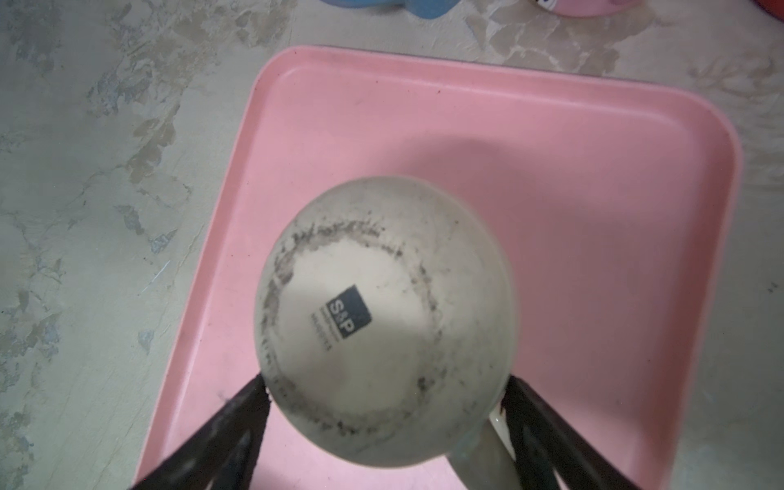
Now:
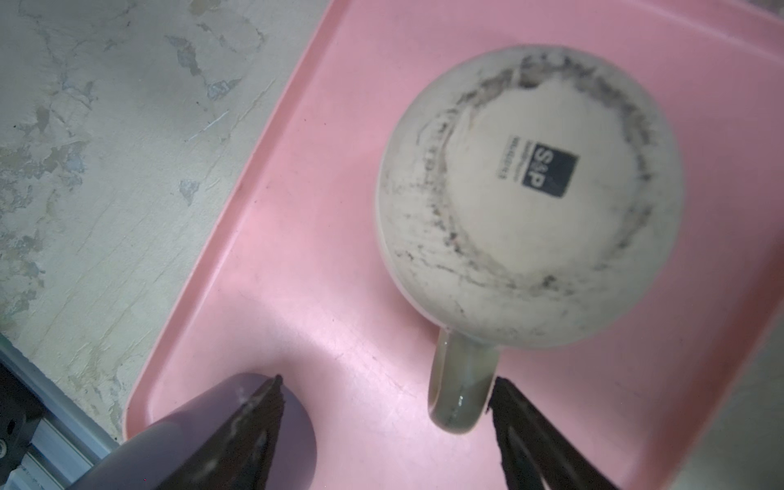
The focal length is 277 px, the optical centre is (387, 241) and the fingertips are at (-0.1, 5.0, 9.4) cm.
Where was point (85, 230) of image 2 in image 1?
[63, 397]
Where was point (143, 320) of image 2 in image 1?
[119, 478]
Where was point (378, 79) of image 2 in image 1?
[286, 205]
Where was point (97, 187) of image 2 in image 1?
[71, 353]
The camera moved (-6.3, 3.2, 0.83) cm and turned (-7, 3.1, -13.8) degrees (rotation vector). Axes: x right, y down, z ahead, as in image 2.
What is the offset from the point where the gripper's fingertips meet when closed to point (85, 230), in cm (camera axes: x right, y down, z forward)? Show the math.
In image 1: (63, 397)
Lens distortion: small
Corrected for the turn = (63, 397) rotated by (7, -3.1, 13.8) degrees = (15, 281)
Shift in x = 15 - 85 = -70 px
Pixels from centre = 15 - 387 = -372 px
Depth = (focal length · move right - pixels from centre · move ahead) / shift = (277 · (-6.3) - (-372) · 0.83) / (-70) = (-1745.1 - (-308.76)) / (-70) = -1436.34 / (-70) = 20.5 cm
Right of the camera = (x - centre x) · depth / focal length = (85 - 387) · 20.5 / 277 = -22.4 cm
Down from the camera = (y - centre y) · depth / focal length = (230 - 241) · 20.5 / 277 = -0.8 cm
From the fingertips = (right, down, depth) - fingertips = (-22.4, -0.8, 20.5) - (-0.1, 5.0, 9.4) = (-22.3, -5.8, 11.1) cm
Would the fingertips close on that exact spot? no
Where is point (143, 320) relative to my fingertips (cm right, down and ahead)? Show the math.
In image 1: (119, 478)
Lens distortion: small
Corrected for the turn = (119, 478) rotated by (7, -3.1, 13.8) degrees = (67, 368)
Shift in x = 67 - 143 = -76 px
Pixels from centre = 67 - 387 = -320 px
Depth = (focal length · move right - pixels from centre · move ahead) / shift = (277 · (-6.3) - (-320) · 0.83) / (-76) = (-1745.1 - (-265.6)) / (-76) = -1479.5 / (-76) = 19.5 cm
Right of the camera ≈ -17.3 cm
Down from the camera ≈ 5.3 cm
From the fingertips = (right, down, depth) - fingertips = (-17.3, 5.3, 19.5) - (-0.1, 5.0, 9.4) = (-17.2, 0.3, 10.1) cm
Would the fingertips close on that exact spot? no
